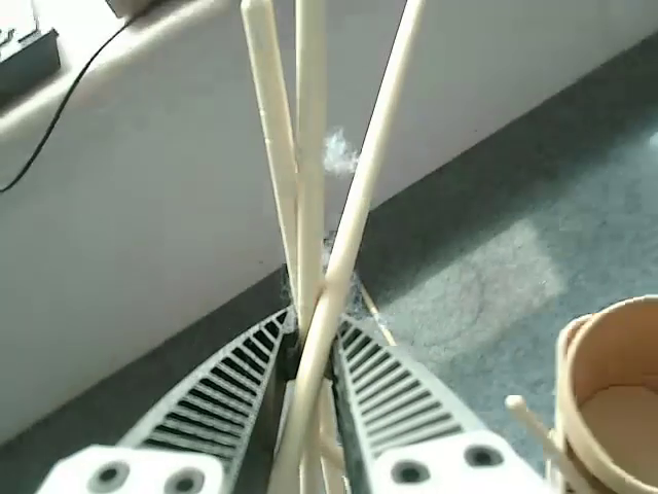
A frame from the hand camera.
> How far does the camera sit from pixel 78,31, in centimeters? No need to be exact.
about 32 centimeters
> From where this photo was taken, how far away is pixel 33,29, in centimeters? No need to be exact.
about 29 centimeters
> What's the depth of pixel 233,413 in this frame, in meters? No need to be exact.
about 0.09 meters
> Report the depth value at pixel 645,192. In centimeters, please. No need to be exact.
about 42 centimeters
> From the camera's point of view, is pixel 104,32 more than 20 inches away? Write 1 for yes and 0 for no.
0
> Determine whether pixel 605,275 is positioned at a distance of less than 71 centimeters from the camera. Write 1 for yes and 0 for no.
1
